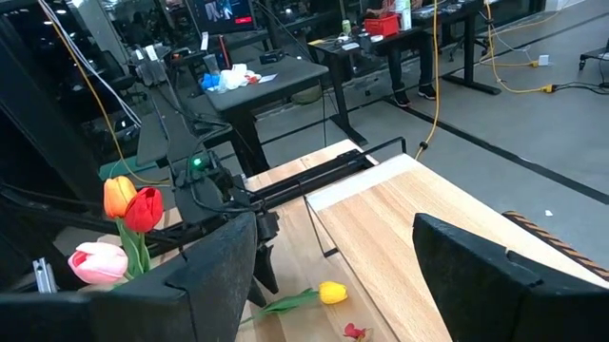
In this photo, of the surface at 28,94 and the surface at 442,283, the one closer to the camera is the surface at 442,283.
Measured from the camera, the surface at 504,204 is 6 feet away.
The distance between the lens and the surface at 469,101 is 10 feet.
